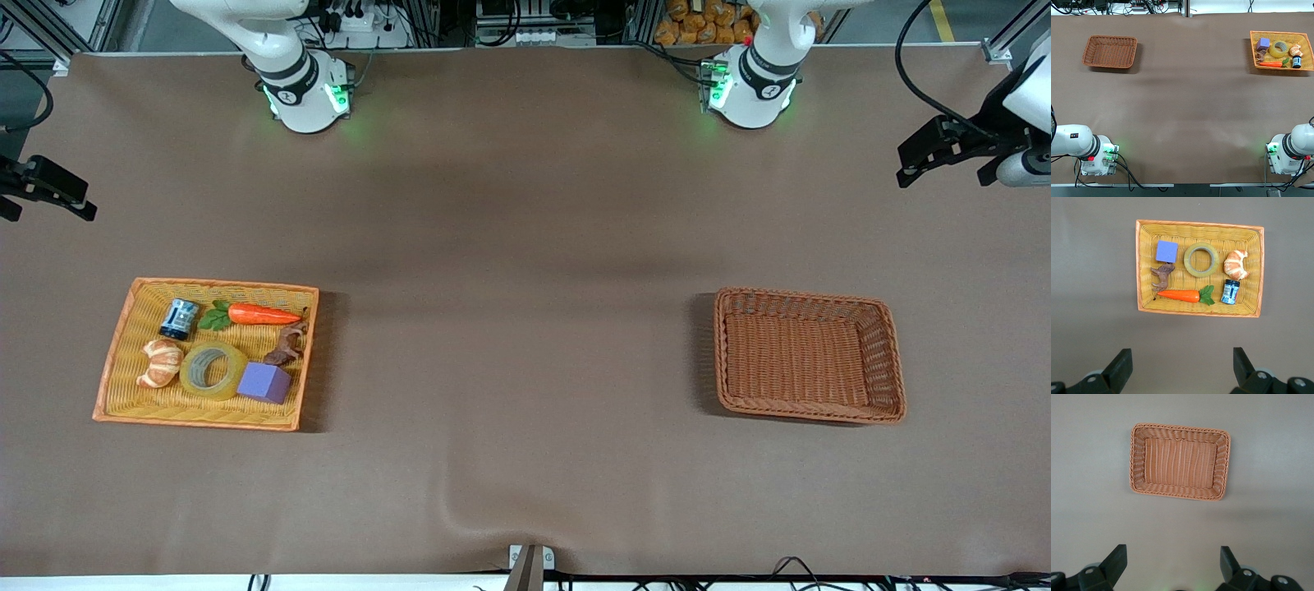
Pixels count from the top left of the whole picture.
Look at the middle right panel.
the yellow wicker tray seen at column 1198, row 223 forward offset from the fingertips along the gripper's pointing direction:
15 inches.
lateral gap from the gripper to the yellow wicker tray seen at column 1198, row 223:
Right 1 inch.
